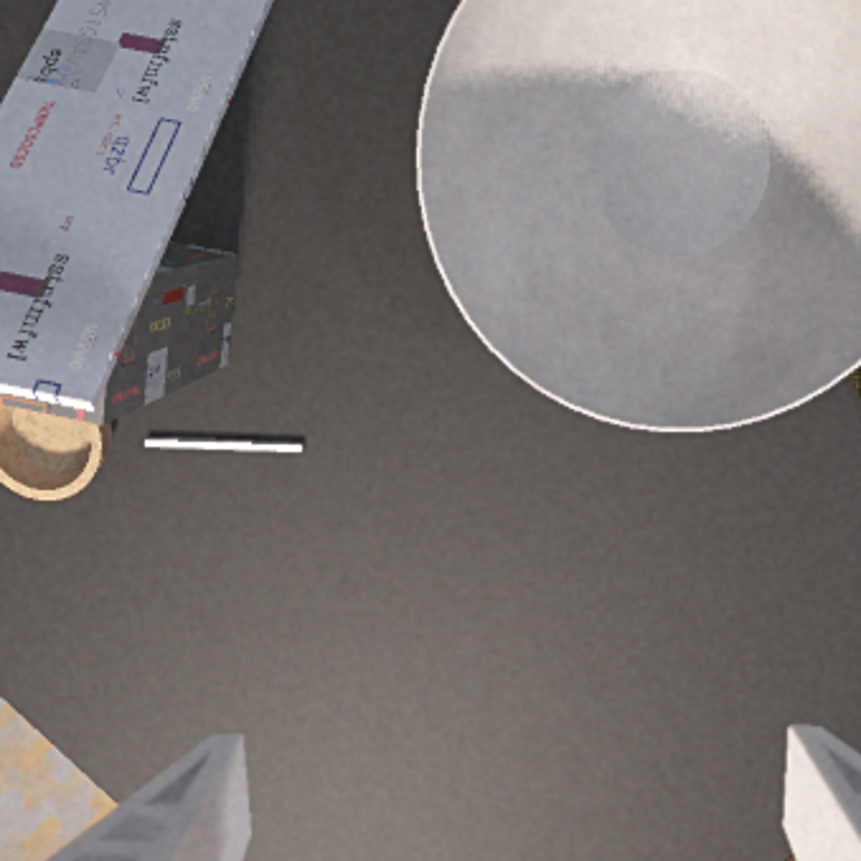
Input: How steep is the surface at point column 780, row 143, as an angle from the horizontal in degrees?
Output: 45
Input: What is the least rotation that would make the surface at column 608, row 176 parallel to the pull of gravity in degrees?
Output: 90
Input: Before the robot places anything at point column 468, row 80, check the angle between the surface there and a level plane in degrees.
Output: 69
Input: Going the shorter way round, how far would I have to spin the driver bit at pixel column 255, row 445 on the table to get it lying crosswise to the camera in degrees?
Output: 1
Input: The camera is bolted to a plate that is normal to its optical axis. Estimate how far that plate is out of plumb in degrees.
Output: 73
